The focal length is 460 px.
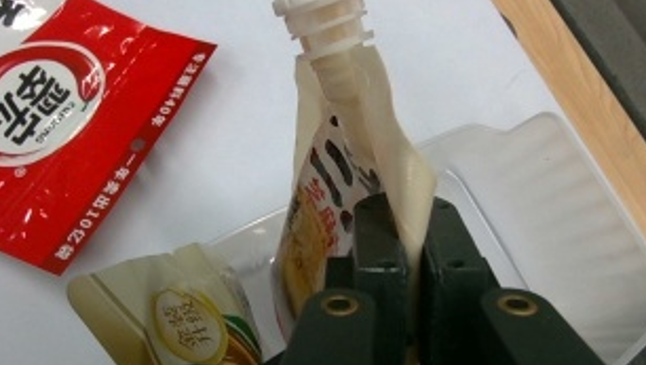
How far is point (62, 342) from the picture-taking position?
235 mm

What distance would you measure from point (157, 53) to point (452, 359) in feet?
0.89

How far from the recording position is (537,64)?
40.1 centimetres

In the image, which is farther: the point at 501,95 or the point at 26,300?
the point at 501,95

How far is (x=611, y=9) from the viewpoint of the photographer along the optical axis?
4.464 feet

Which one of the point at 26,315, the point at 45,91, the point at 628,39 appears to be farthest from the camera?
the point at 628,39

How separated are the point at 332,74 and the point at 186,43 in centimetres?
22.3

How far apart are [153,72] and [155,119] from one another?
0.112ft

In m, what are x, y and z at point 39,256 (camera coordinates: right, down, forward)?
(-0.137, 0.036, 0.232)

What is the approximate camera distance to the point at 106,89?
0.28 metres

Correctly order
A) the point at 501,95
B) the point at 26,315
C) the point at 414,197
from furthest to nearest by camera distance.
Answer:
the point at 501,95 → the point at 26,315 → the point at 414,197

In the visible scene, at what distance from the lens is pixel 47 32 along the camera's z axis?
289 mm

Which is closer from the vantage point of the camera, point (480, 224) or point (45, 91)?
point (45, 91)

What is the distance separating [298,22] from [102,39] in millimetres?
244

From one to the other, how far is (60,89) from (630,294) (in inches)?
13.60

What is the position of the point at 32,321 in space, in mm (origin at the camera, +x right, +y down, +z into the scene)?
(-143, 70, 236)

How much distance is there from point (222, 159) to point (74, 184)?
79 millimetres

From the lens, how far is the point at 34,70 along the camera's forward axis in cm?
27.5

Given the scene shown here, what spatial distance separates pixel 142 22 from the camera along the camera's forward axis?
0.30 metres

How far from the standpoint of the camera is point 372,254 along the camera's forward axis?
0.268ft

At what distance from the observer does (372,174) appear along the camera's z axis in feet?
0.34

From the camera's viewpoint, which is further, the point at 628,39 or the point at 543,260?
the point at 628,39

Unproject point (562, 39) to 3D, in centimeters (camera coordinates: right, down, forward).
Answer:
(22.6, -13.6, 42.0)
